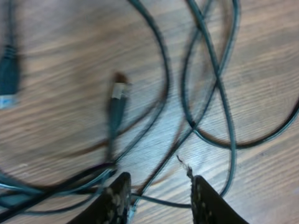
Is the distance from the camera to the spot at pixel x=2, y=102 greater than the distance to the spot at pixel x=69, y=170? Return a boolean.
false
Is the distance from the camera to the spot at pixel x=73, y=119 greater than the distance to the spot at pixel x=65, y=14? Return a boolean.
true
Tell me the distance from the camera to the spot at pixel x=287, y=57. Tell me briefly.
I'd estimate 0.164 m.
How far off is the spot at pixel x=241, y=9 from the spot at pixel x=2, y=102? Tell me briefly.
Straight line: 0.195 m.
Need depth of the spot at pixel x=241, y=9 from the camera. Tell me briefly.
Looks like 0.145 m.
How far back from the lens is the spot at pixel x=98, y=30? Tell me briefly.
Maybe 0.145 m.
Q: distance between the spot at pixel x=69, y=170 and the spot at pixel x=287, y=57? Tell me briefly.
I'd say 0.223 m.
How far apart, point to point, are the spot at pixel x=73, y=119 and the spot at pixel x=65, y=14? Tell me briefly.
Best guess: 0.080 m.
